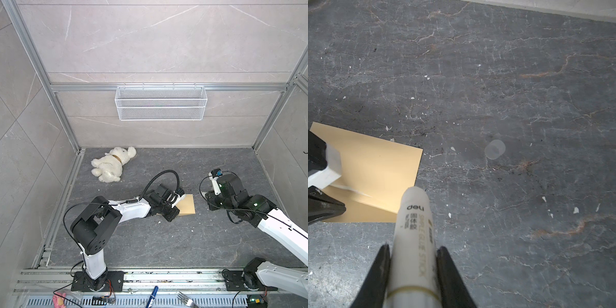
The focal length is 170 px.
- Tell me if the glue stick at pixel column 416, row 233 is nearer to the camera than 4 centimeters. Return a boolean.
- false
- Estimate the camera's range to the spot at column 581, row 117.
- ~38.0 centimeters
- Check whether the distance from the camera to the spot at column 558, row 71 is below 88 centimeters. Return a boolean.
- true
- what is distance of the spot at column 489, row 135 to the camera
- ~33.6 centimeters
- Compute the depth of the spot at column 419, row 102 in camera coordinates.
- ~32.8 centimeters
